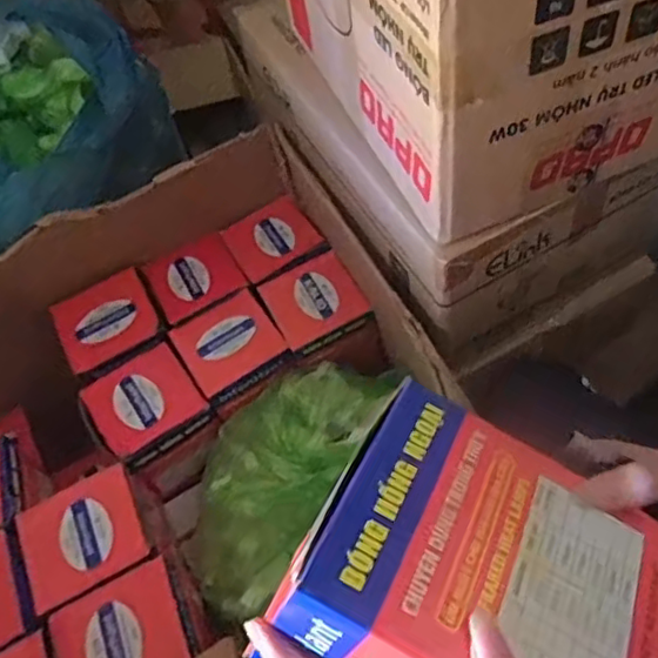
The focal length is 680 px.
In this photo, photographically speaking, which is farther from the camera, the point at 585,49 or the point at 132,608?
the point at 132,608

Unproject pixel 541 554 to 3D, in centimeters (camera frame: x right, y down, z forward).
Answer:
(9.9, 10.2, 31.6)

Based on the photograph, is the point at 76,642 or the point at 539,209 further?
the point at 76,642

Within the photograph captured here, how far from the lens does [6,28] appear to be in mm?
1065

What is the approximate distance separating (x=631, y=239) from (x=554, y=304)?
0.132 metres

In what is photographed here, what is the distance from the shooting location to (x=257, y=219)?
1.041 metres

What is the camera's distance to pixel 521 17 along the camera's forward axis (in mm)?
448

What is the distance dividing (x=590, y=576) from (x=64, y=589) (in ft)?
2.150

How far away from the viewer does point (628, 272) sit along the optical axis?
2.850 feet

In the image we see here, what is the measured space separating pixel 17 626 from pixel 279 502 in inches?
11.29

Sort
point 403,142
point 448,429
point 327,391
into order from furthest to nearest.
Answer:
point 327,391
point 403,142
point 448,429

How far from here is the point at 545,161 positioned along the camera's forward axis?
0.591m

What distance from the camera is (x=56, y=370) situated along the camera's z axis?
110.5cm

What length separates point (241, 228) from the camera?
1045mm

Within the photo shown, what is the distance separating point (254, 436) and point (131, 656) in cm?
25.7

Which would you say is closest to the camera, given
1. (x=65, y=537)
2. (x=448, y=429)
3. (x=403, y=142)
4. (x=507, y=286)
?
(x=448, y=429)

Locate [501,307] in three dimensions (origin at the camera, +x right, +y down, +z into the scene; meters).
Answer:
(0.202, -0.027, 0.767)

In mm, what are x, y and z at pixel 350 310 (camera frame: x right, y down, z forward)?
(34, -29, 936)

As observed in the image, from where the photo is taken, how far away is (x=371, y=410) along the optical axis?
3.039 feet

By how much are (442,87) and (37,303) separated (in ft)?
2.569

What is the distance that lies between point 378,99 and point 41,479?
0.680m

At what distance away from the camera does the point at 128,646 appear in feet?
2.527

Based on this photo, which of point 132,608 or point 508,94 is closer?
point 508,94
